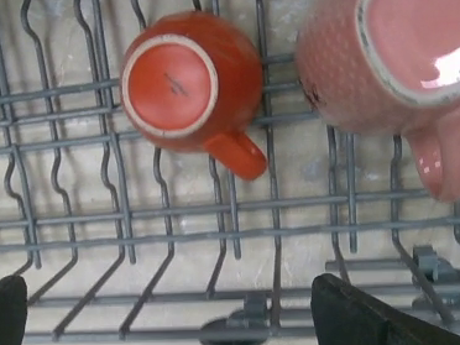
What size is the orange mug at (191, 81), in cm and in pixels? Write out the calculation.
Real size ≈ 5.5 cm
Endpoints: (188, 13), (194, 150)
Size in pixels = √((194 − 188)² + (150 − 13)²) = 137 px
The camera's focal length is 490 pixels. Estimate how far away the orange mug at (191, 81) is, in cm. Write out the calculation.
Distance from the camera = focal length × real size ÷ size in pixels = 490 × 5.5 ÷ 137 = 19.7 cm
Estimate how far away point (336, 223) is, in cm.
25.0
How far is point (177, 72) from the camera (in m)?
0.184
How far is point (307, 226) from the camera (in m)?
0.247
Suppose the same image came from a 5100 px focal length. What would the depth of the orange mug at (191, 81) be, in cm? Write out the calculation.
Distance from the camera = focal length × real size ÷ size in pixels = 5100 × 5.5 ÷ 137 = 204.7 cm
